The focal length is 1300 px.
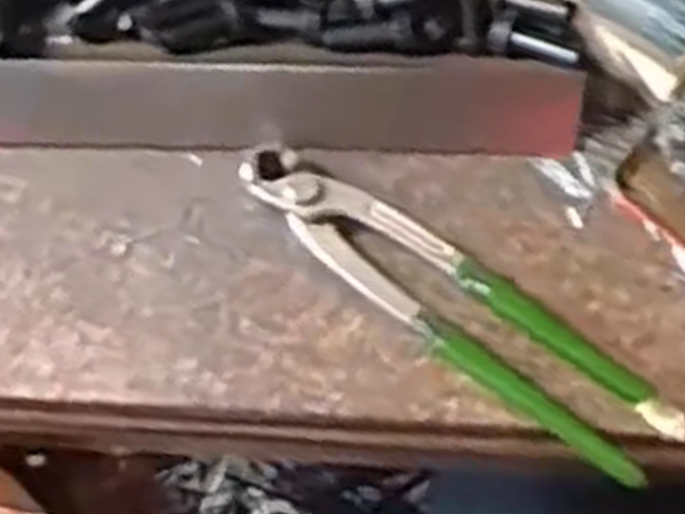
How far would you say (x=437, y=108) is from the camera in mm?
549

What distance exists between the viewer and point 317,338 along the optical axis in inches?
20.13

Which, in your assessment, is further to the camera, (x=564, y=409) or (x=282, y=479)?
(x=282, y=479)

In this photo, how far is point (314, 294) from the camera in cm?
53.0

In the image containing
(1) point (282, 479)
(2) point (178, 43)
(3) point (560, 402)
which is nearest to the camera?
(3) point (560, 402)

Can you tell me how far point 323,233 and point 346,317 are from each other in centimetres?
3.6

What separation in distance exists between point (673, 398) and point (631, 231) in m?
0.073

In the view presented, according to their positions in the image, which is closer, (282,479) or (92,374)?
(92,374)

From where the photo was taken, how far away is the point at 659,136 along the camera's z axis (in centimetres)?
53.6

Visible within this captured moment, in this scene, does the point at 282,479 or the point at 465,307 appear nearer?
the point at 465,307

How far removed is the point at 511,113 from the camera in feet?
1.780

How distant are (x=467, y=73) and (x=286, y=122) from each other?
0.079m

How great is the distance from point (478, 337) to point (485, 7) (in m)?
0.139

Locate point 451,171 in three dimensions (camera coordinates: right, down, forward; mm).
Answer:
(46, -36, 545)

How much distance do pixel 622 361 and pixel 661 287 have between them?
1.45 inches

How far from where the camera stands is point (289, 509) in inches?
48.49

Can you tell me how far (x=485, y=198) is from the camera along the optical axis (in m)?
0.543

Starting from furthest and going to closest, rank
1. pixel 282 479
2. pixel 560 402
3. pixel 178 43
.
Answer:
pixel 282 479 → pixel 178 43 → pixel 560 402

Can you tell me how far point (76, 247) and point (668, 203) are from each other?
244 millimetres

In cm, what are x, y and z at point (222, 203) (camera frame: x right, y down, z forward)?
(-5.0, -2.2, 54.6)

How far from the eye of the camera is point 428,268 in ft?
1.741

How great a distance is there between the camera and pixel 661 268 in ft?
1.739

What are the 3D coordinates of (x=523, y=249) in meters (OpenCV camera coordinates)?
(0.075, -0.003, 0.535)
